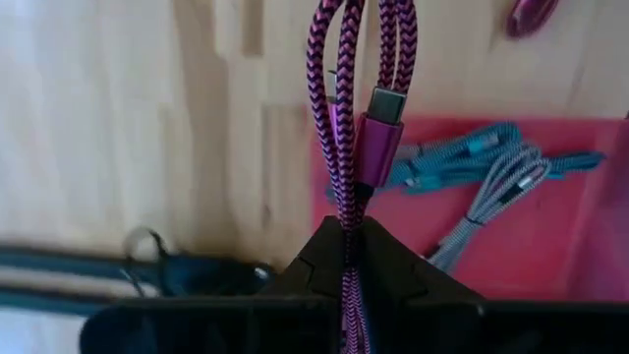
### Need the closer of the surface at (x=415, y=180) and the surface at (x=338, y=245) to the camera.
surface at (x=338, y=245)

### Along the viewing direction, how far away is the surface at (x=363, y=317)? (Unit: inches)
3.2

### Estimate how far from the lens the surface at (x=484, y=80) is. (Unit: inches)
11.0

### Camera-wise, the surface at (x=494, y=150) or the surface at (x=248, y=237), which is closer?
surface at (x=494, y=150)

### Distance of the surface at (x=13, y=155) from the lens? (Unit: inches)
13.0

